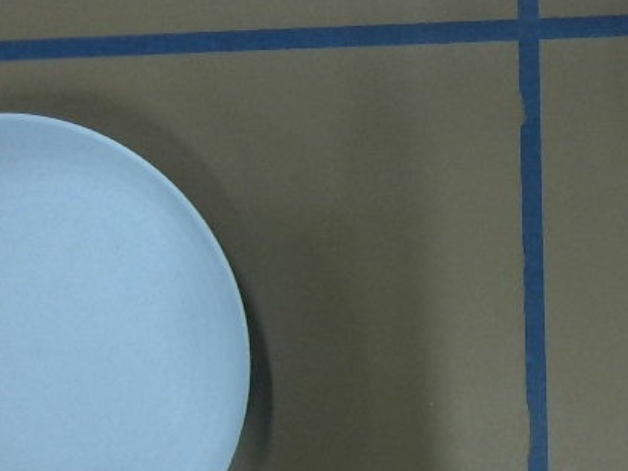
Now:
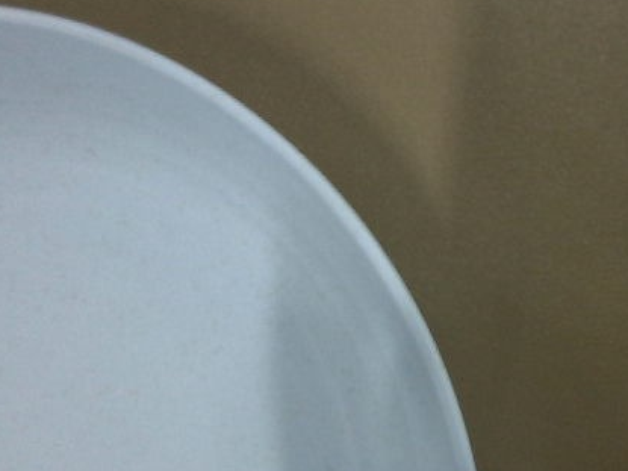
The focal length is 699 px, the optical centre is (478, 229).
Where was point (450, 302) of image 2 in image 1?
[227, 212]
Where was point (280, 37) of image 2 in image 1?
[124, 103]
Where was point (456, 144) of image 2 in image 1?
[215, 138]
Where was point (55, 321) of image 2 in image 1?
[38, 259]
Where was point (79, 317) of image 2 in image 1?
[50, 254]
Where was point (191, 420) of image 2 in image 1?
[113, 292]
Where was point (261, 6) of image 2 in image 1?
[112, 91]
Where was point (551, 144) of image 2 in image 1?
[259, 130]
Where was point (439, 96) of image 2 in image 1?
[203, 117]
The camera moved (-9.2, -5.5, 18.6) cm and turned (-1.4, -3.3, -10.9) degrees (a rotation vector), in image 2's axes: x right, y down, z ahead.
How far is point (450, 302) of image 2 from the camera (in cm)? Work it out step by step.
Same point in image 1: (227, 212)
Lens distortion: small
With the camera's turn undone = (227, 212) rotated by (1.4, 3.3, 10.9) degrees = (280, 153)
Parallax in x = 280 - 450 = -170 px
Pixels from centre = 280 - 478 = -198 px
Depth = (focal length * move right - pixels from centre * move ahead) / parallax = (699 * (-9.2) - (-198) * 18.6) / (-170) = (-6430.8 - (-3682.8)) / (-170) = -2748 / (-170) = 16.2 cm
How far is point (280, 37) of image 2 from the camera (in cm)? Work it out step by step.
Same point in image 1: (124, 103)
Lens distortion: small
With the camera's turn undone = (124, 103) rotated by (1.4, 3.3, 10.9) degrees = (202, 29)
Parallax in x = 202 - 280 = -78 px
Pixels from centre = 202 - 478 = -276 px
Depth = (focal length * move right - pixels from centre * move ahead) / parallax = (699 * (-9.2) - (-276) * 18.6) / (-78) = (-6430.8 - (-5133.6)) / (-78) = -1297.2 / (-78) = 16.6 cm
